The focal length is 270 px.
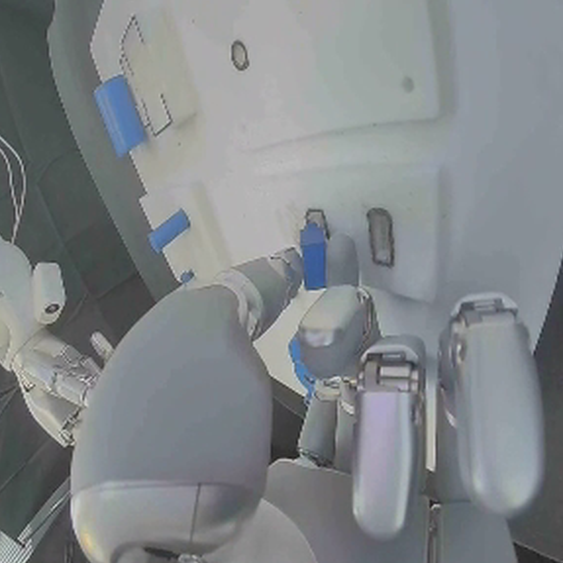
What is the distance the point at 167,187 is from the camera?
0.253 m

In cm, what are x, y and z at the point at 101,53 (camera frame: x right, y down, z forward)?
(-19.9, -20.7, 22.0)

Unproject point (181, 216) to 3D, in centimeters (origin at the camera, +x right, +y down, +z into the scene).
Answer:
(-9.1, -4.8, 23.2)

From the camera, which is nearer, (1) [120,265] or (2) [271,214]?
(2) [271,214]

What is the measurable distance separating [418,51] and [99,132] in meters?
0.472

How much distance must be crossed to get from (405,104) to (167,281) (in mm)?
495

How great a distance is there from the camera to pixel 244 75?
0.123 m

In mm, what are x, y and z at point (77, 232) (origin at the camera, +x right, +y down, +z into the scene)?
(-802, -172, 870)

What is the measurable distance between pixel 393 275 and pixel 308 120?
2.78 inches

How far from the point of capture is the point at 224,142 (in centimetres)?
16.7

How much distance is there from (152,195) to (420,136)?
0.286 m

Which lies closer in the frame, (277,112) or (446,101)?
(446,101)

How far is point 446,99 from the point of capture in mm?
76

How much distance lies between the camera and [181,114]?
164mm

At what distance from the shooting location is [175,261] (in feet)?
1.078

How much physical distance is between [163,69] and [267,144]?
0.088 m

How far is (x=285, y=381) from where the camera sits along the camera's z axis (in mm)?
323

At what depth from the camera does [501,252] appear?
86 millimetres

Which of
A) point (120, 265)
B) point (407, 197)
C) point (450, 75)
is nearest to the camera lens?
point (450, 75)

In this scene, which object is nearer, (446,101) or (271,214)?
(446,101)

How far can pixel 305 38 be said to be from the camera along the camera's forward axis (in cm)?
9.3

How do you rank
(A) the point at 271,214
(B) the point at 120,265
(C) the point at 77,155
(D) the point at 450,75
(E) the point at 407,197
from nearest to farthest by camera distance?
(D) the point at 450,75
(E) the point at 407,197
(A) the point at 271,214
(C) the point at 77,155
(B) the point at 120,265

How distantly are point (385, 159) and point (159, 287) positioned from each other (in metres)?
0.569
